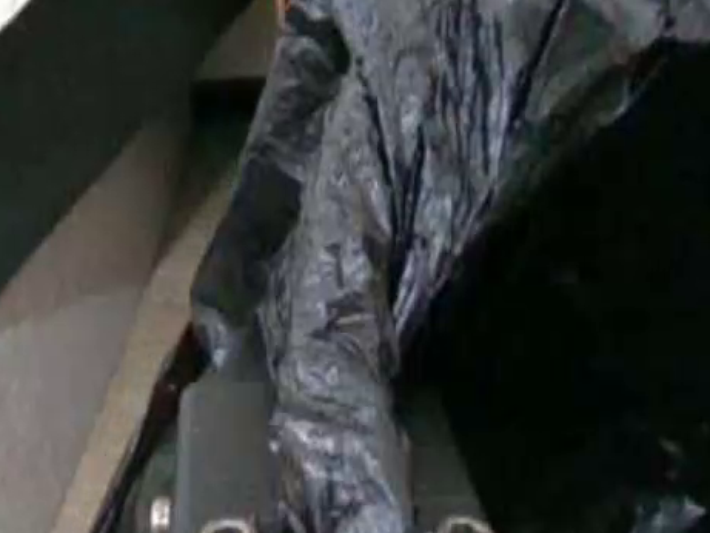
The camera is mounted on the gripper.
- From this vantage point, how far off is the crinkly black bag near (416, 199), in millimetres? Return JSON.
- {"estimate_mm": 119}
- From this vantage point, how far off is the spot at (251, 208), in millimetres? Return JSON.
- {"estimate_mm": 139}
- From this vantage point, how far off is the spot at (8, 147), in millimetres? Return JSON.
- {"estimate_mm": 461}
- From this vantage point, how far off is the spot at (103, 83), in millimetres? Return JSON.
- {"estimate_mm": 558}
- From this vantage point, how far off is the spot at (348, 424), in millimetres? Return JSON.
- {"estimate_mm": 99}
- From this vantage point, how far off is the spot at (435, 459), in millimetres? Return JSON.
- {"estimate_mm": 112}
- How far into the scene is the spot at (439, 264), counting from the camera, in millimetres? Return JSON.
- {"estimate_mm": 119}
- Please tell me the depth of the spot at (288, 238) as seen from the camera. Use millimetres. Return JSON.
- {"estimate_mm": 132}
